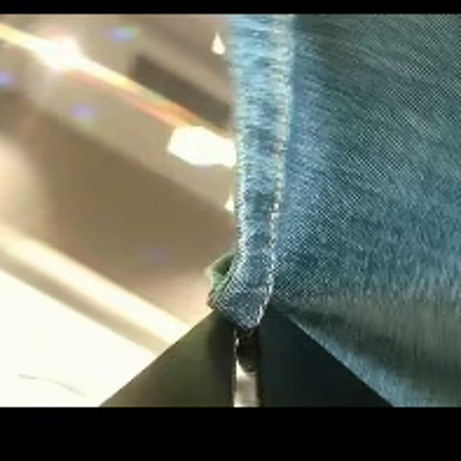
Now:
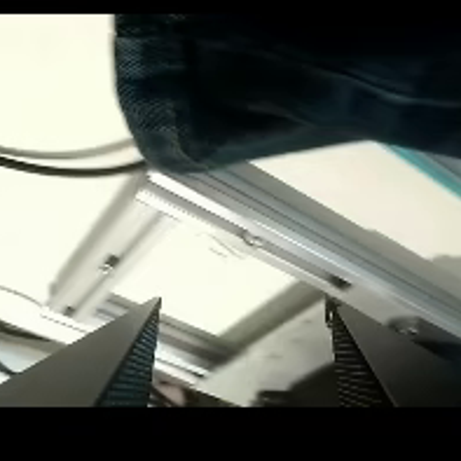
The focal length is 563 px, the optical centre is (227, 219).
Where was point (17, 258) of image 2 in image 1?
out of view
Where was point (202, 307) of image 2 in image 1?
out of view
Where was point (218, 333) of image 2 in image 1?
out of view
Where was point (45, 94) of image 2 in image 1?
out of view
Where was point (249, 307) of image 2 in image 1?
out of view
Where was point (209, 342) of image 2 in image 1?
out of view
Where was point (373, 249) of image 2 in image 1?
out of view
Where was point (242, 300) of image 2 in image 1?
out of view
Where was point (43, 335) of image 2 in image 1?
out of view
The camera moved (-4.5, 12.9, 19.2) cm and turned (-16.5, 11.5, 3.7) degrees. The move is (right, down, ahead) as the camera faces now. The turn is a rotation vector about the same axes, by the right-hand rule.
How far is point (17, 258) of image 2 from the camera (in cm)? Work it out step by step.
Match in image 1: out of view, so can't triangulate
Estimated depth ≈ 30.9 cm
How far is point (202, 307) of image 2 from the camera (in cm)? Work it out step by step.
Match in image 1: out of view, so can't triangulate
Estimated depth ≈ 32.8 cm
